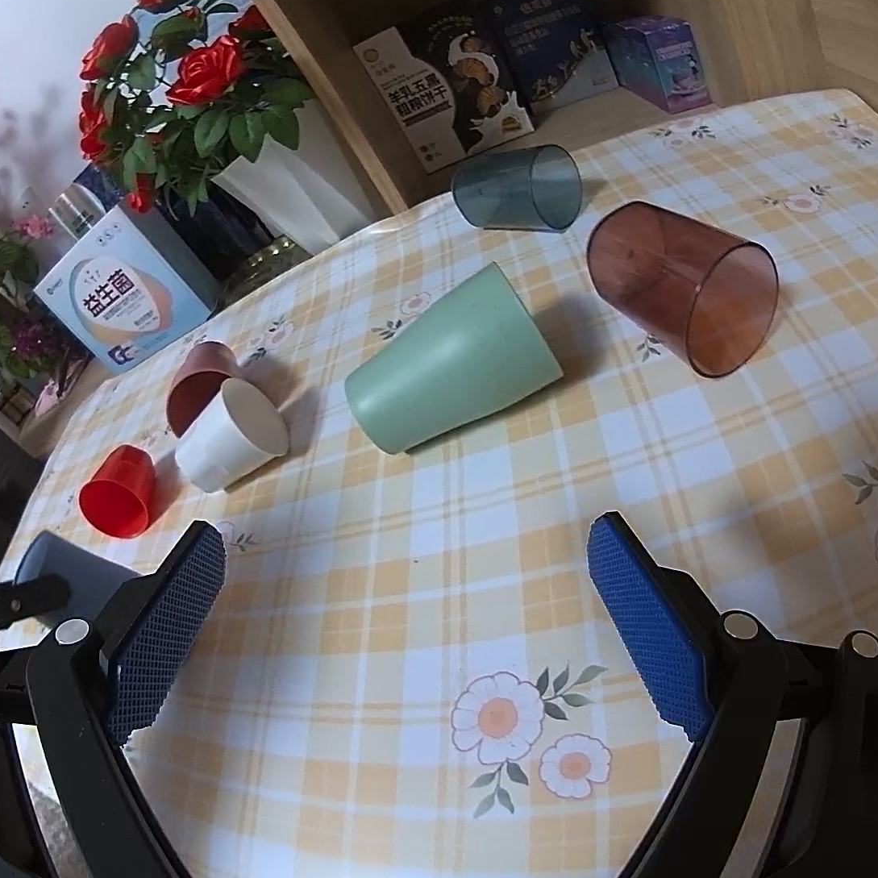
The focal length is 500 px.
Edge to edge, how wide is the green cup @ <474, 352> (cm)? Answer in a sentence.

The real-world width of the green cup @ <474, 352> is close to 6.1 cm.

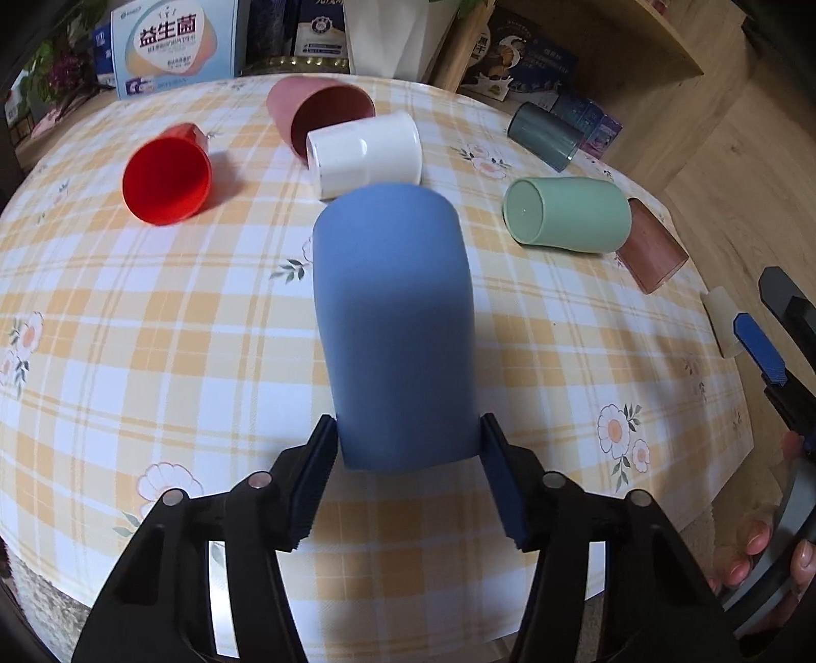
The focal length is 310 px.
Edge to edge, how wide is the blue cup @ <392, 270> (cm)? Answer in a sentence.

The real-world width of the blue cup @ <392, 270> is close to 5.5 cm.

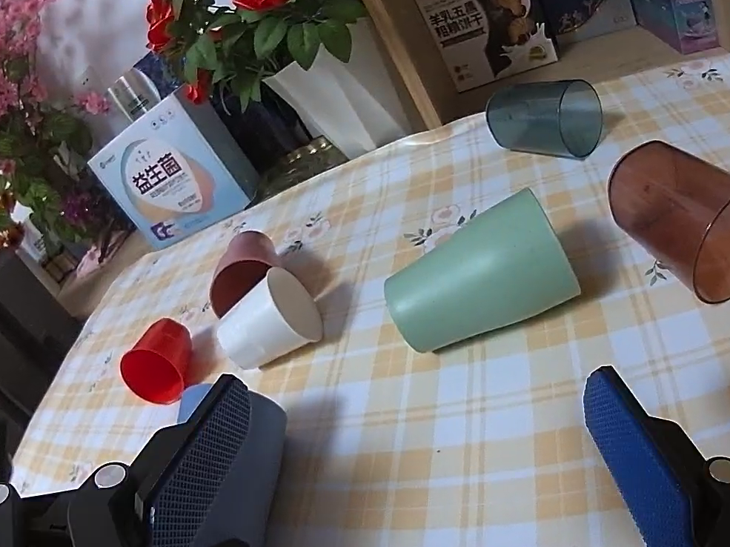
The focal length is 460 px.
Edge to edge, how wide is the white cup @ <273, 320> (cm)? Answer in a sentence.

The real-world width of the white cup @ <273, 320> is close to 5.5 cm.

